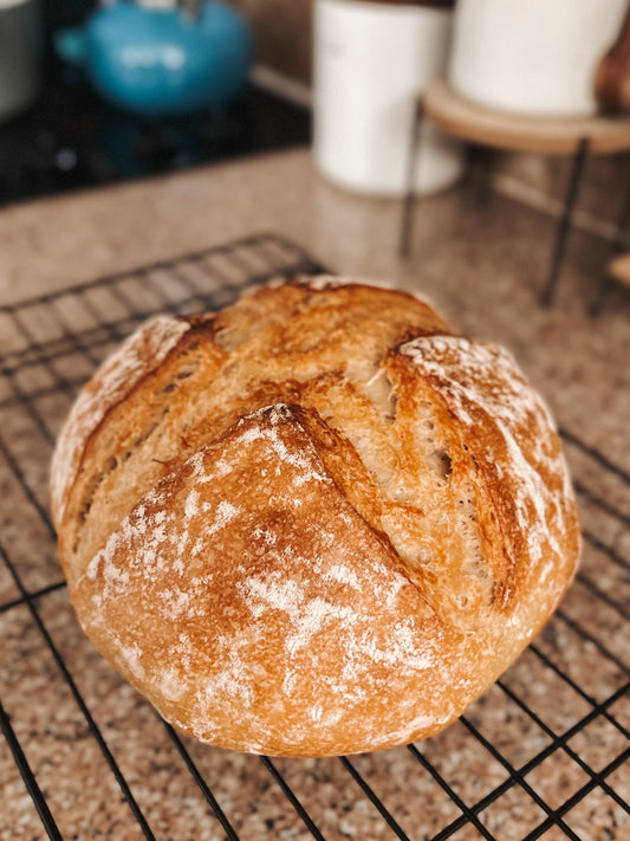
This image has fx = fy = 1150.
Q1. Which is further into the scene, the loaf of bread or the metal rod at pixel x=565, y=221?
A) the metal rod
B) the loaf of bread
A1. A

Q2. Ranking the surface at x=517, y=561 and the surface at x=23, y=4 by distance from the camera, which comes out farther?
A) the surface at x=23, y=4
B) the surface at x=517, y=561
A2. A

Q3. How far is it from the loaf of bread at pixel x=311, y=518 over to the metal rod at pixel x=565, y=221?
A) 37 cm
B) 20 cm
A3. A

Q4. please estimate depth for the surface at x=127, y=625
A) 47 cm
B) 92 cm
A4. A

Q5. From where this photo was taken, how far away is the surface at x=128, y=446?
A) 74 cm
B) 51 cm
C) 25 cm
D) 35 cm
A5. B

